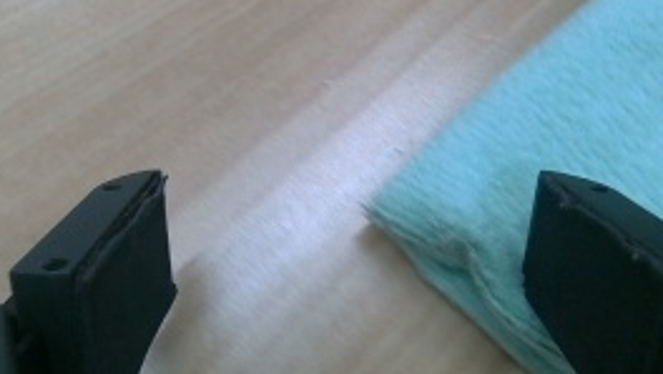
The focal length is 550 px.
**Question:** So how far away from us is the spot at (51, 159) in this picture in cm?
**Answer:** In camera coordinates, the spot at (51, 159) has a depth of 12.6 cm.

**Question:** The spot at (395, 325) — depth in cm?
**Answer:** The z-distance from the camera to the spot at (395, 325) is 11.7 cm.

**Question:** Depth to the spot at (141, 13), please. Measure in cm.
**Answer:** In camera coordinates, the spot at (141, 13) has a depth of 14.6 cm.

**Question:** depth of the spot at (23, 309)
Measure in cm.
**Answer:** The spot at (23, 309) lies at roughly 6.7 cm from the camera.

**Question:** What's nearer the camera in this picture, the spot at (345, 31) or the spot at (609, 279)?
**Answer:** Comparing the spot at (345, 31) with the spot at (609, 279), the nearer to the camera is the spot at (609, 279).

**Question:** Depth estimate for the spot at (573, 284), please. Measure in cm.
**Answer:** The camera depth at the spot at (573, 284) is 8.8 cm.

